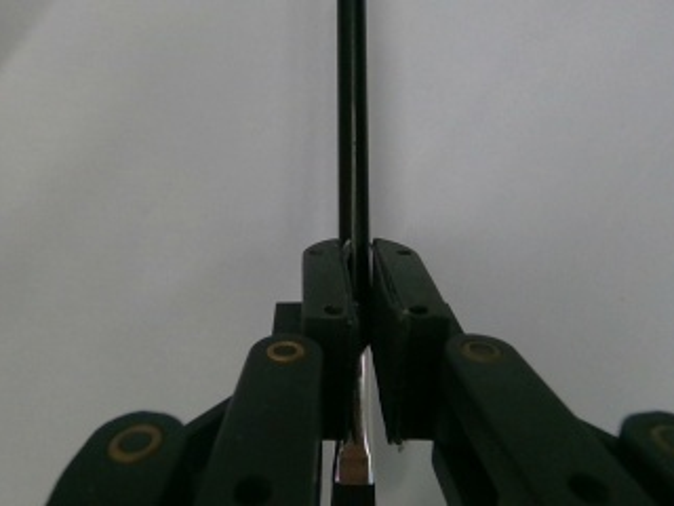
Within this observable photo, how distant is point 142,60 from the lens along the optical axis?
0.453ft

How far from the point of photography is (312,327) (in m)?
0.077

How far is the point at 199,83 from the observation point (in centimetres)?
13.6

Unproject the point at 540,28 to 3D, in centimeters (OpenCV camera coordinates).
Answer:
(5.8, -6.4, 13.4)

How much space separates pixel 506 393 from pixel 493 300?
0.214ft

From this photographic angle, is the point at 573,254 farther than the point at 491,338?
Yes

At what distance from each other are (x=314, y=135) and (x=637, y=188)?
0.294ft

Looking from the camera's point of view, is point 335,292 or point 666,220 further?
point 666,220

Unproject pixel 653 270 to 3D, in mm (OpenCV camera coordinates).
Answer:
(84, 5, 126)

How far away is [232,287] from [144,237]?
1.22 inches

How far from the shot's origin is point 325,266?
0.301 feet

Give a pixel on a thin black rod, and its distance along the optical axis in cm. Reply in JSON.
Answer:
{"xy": [350, 117], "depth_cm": 9.5}

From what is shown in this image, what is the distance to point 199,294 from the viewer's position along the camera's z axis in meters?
0.130

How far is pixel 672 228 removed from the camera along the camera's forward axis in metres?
0.127

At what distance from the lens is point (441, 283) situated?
12.8 centimetres

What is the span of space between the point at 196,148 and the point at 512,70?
0.094m

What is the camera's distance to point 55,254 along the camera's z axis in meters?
0.133
